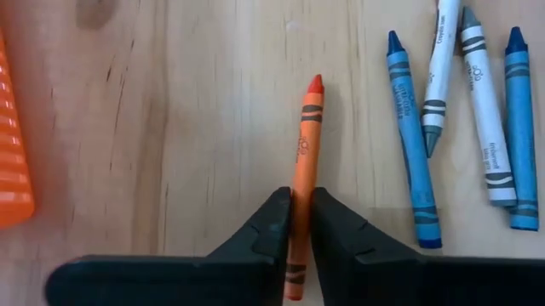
Prompt: Where along the depth axis is the orange crayon at x=304, y=145, counting from the camera? Tell me briefly.
Response: 8.9 centimetres from the camera.

Prompt: Tell me how far into the scene the spot at x=496, y=261 sits, measured from the camera. Tell me briefly.
Response: The depth is 3.5 centimetres.

Prompt: What's the z-distance of the spot at x=106, y=155 from the camera? Tell me briefly.
Response: Maybe 9.3 centimetres.

Prompt: Depth of the spot at x=273, y=80 from the viewer? Tell me briefly.
Response: Approximately 9.9 centimetres.

